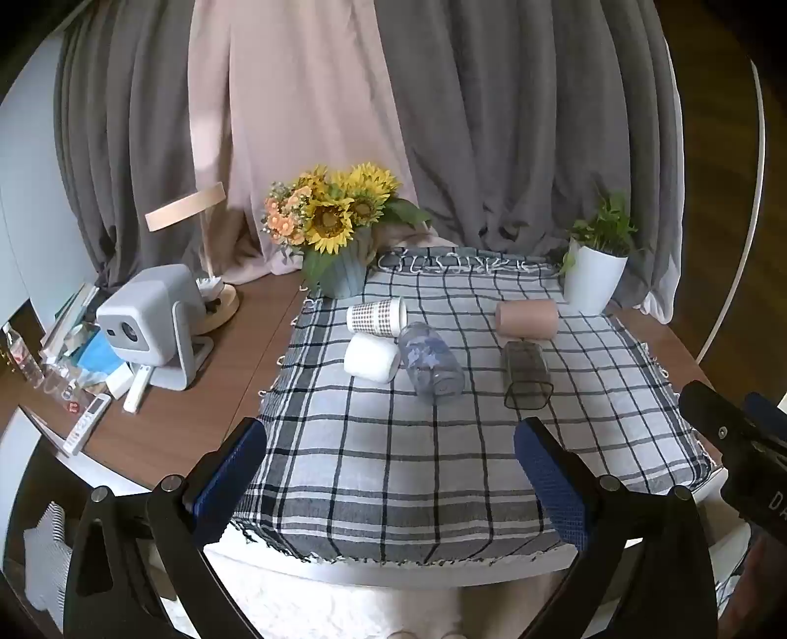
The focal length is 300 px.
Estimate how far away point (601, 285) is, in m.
0.510
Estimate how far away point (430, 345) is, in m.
0.400
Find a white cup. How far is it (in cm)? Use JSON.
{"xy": [373, 358], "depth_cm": 41.0}
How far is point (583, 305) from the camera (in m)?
0.563
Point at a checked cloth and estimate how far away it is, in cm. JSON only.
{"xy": [367, 471], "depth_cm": 32.9}
